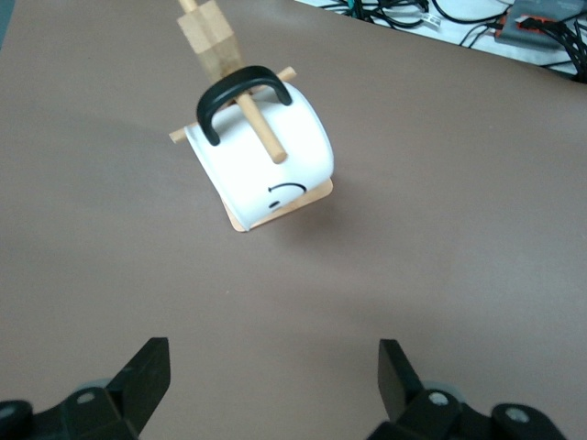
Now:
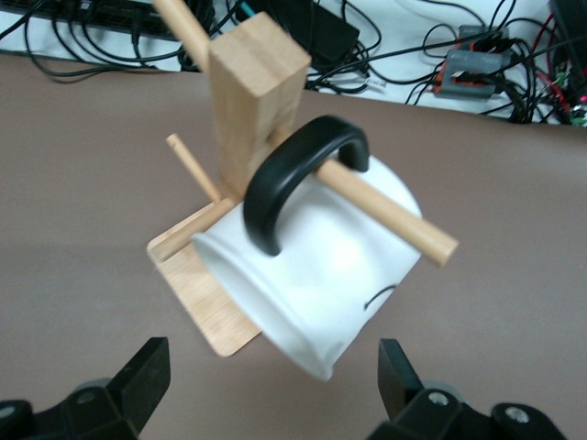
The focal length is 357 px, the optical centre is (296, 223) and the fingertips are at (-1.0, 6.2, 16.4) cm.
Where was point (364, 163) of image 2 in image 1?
[285, 99]
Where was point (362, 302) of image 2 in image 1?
[267, 187]
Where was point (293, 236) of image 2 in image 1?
[228, 137]
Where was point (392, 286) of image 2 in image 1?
[295, 184]
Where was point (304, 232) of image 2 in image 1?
[235, 135]
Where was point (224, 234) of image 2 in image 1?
[194, 128]
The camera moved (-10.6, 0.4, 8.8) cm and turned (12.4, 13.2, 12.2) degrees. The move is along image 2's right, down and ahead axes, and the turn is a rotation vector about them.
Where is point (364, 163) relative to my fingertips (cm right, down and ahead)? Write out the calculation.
Match in image 1: (285, 99)
Lens distortion: small
Without the rotation = (285, 99) rotated by (-12.4, -13.2, -12.2) degrees = (185, 191)
Parallax in x = 185 - 364 = -179 px
Pixels from centre = 185 - 296 = -111 px
Depth = (focal length × move right - pixels from centre × move ahead) / parallax = (357 × (-10.6) - (-111) × 8.8) / (-179) = (-3784.2 - (-976.8)) / (-179) = -2807.4 / (-179) = 15.7 cm
Right of the camera = (x - centre x) × depth / focal length = (364 - 296) × 15.7 / 357 = 3.0 cm
Down from the camera = (y - centre y) × depth / focal length = (163 - 223) × 15.7 / 357 = -2.6 cm
From the fingertips = (right, down, depth) - fingertips = (3.0, -2.6, 15.7) - (-1.0, 6.2, 16.4) = (4.0, -8.8, -0.7) cm
Would closing now pinch that exact spot? no
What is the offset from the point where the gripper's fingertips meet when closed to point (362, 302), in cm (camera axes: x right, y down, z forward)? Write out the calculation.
Match in image 1: (267, 187)
Lens distortion: small
Without the rotation = (267, 187) rotated by (-12.4, -13.2, -12.2) degrees = (182, 281)
Parallax in x = 182 - 362 = -180 px
Pixels from centre = 182 - 296 = -114 px
Depth = (focal length × move right - pixels from centre × move ahead) / parallax = (357 × (-10.6) - (-114) × 8.8) / (-180) = (-3784.2 - (-1003.2)) / (-180) = -2781 / (-180) = 15.4 cm
Right of the camera = (x - centre x) × depth / focal length = (362 - 296) × 15.4 / 357 = 2.8 cm
Down from the camera = (y - centre y) × depth / focal length = (302 - 223) × 15.4 / 357 = 3.4 cm
From the fingertips = (right, down, depth) - fingertips = (2.8, 3.4, 15.4) - (-1.0, 6.2, 16.4) = (3.8, -2.8, -1.0) cm
Would closing now pinch that exact spot? no
